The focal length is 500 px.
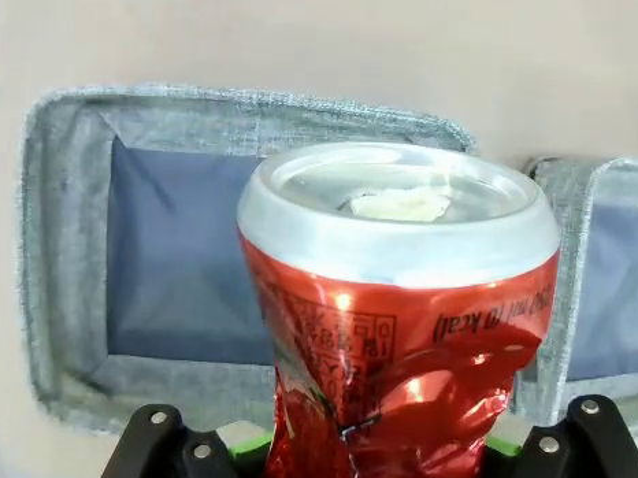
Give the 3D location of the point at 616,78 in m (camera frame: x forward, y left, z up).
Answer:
(0.361, -0.256, 0.141)

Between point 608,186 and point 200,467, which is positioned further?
point 608,186

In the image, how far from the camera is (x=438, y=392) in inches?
3.28

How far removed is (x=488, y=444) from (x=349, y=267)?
2.53 inches

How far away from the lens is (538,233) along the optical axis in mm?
81

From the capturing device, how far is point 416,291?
0.244 feet

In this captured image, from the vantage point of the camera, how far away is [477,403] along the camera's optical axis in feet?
0.286

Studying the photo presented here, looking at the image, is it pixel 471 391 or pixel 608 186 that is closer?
pixel 471 391

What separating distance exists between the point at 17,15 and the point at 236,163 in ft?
0.767

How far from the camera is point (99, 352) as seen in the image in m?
0.356

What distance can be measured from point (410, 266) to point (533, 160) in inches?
13.26

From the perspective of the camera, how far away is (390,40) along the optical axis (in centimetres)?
34.9

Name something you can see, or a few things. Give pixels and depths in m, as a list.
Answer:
- red can [400,349]: 0.079 m

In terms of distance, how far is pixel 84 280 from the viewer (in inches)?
13.61

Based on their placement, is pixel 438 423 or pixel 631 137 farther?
pixel 631 137

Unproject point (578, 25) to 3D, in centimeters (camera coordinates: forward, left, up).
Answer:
(35.4, -21.8, 18.3)

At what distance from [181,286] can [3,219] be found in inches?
6.44

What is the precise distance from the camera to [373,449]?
0.281 feet
